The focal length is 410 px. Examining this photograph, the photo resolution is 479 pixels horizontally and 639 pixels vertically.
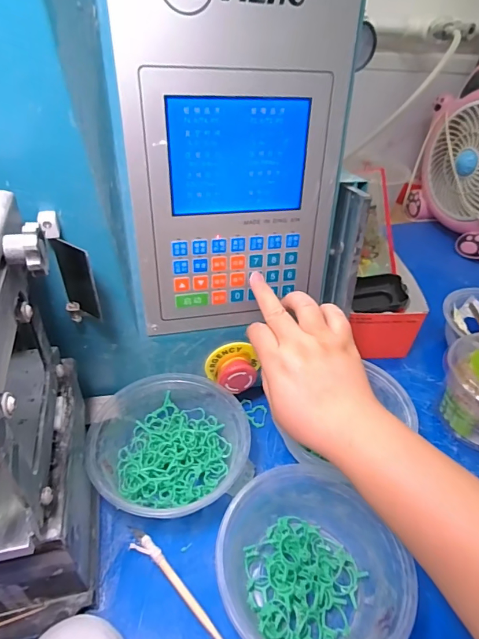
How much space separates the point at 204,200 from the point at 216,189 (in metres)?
0.013

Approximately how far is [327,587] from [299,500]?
64 millimetres

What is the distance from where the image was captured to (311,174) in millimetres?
325

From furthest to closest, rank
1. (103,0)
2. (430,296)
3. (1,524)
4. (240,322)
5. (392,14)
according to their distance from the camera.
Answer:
(392,14) > (430,296) > (240,322) > (103,0) > (1,524)

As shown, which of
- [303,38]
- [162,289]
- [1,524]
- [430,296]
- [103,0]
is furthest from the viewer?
[430,296]

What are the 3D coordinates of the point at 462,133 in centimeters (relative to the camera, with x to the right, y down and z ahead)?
(37.1, -30.9, 67.4)

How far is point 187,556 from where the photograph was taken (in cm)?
33.4

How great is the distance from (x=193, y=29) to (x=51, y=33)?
0.289ft

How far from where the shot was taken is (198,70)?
10.74 inches

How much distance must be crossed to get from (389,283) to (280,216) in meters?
0.254

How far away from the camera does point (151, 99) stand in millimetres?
273

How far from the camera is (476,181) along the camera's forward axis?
663 mm

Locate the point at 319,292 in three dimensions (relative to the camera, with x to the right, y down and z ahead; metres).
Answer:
(0.075, -0.025, 0.382)

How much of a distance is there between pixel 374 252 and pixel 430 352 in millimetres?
160

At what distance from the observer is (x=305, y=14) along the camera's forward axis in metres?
0.268

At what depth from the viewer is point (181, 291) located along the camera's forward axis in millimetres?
351

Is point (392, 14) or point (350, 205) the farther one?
point (392, 14)

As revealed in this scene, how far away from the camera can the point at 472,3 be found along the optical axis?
66.8 centimetres

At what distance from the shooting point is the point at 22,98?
9.21 inches

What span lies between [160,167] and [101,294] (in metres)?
0.108

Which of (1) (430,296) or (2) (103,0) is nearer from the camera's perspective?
(2) (103,0)

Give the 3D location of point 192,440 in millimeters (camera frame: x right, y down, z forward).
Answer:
(-44, 113, 385)
